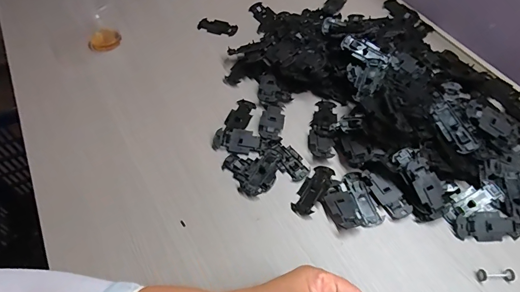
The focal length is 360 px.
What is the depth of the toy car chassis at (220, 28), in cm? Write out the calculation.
Edge pixels: (198, 23), (237, 31)
Real size ≈ 6.5 cm
Apparent size = √((237 - 198)² + (31 - 23)²) = 40 px
Distance from the camera = focal length × real size / apparent size = 360 × 6.5 / 40 = 58.5 cm
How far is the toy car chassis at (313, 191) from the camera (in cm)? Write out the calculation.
Edge pixels: (329, 167), (296, 213)
Real size ≈ 6.4 cm
Apparent size = √((329 - 296)² + (213 - 167)²) = 57 px
Distance from the camera = focal length × real size / apparent size = 360 × 6.4 / 57 = 40.4 cm
